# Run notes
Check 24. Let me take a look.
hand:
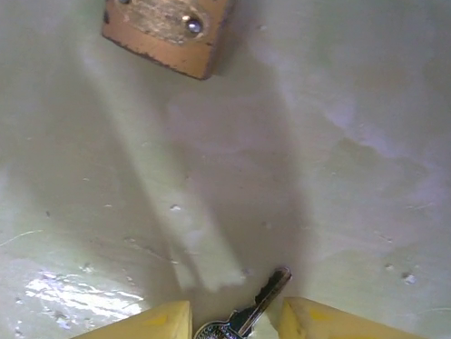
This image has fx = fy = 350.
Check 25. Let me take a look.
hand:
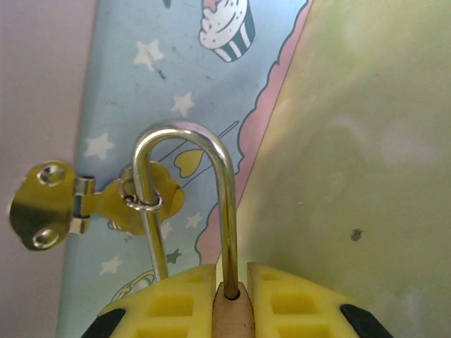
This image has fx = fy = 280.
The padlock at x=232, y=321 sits 0.072 meters from the camera.
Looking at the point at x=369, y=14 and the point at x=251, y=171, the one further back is the point at x=251, y=171.
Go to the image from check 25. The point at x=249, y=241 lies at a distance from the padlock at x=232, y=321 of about 0.033 meters.
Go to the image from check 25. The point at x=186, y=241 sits 0.107 meters from the camera.
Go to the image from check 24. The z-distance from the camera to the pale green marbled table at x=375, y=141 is 0.092 meters.
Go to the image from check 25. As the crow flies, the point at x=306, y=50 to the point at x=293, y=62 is 0.005 meters.
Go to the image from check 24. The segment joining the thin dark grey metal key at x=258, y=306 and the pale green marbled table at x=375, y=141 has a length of 0.054 meters.
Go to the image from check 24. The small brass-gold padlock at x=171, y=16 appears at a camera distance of 0.082 meters.
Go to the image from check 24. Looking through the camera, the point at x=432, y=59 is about 0.092 meters away.
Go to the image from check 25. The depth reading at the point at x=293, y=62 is 0.084 meters.
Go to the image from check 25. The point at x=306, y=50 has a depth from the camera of 0.081 meters.
